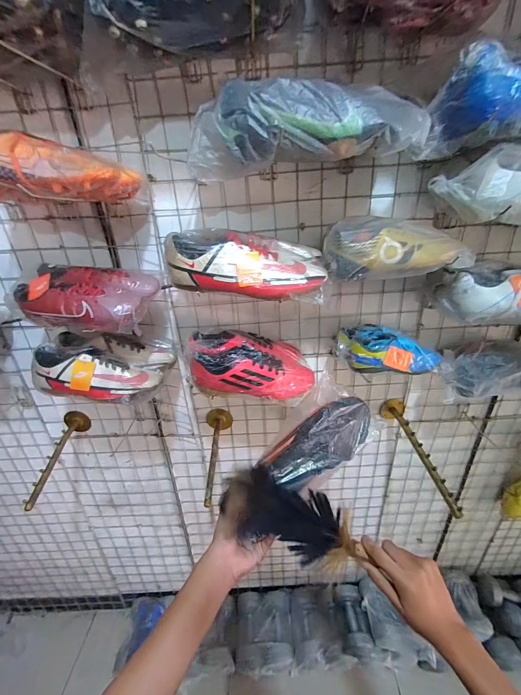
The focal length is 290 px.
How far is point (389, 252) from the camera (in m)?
0.466
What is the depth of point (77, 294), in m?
0.513
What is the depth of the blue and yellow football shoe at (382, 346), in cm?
63.0
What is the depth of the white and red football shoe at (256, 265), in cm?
52.2
